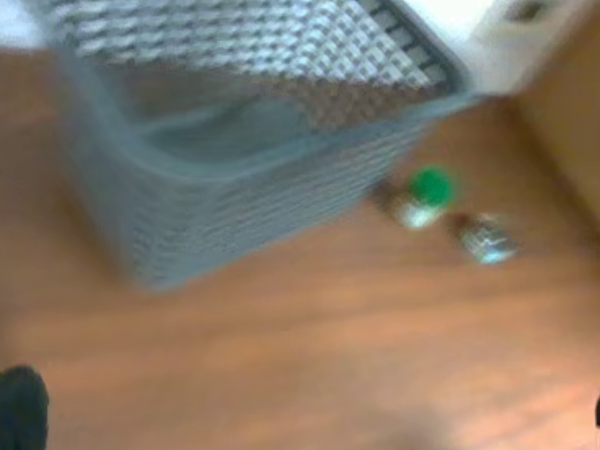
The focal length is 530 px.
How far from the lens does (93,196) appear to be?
1.811ft

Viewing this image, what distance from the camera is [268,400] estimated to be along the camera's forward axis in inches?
23.47

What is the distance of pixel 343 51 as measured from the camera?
0.748 meters

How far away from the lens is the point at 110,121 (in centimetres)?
38.2

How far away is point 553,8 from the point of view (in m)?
0.999

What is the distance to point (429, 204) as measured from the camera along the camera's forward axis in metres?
0.777

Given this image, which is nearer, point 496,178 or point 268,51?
point 268,51

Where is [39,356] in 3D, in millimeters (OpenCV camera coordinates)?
(-254, 128, 544)

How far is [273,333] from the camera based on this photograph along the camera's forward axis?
0.644 metres

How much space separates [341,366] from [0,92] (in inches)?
21.96

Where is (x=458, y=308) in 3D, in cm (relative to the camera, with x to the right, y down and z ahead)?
(23.5, 12.3, 76.7)

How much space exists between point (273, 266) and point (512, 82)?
79.9 centimetres

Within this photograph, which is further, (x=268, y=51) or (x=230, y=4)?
(x=268, y=51)

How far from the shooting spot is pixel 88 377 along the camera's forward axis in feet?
1.798

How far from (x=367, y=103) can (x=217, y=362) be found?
0.398m

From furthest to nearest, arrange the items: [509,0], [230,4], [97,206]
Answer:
[509,0] → [230,4] → [97,206]

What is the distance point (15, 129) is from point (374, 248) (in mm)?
496

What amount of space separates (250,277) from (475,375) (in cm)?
33.3

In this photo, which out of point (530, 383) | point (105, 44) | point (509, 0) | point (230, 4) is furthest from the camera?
point (509, 0)

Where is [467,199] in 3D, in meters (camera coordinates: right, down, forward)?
(0.297, -0.045, 0.918)

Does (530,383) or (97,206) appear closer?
(97,206)

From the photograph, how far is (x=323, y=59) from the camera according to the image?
2.543 feet

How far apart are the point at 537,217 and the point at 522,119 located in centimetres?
30.0
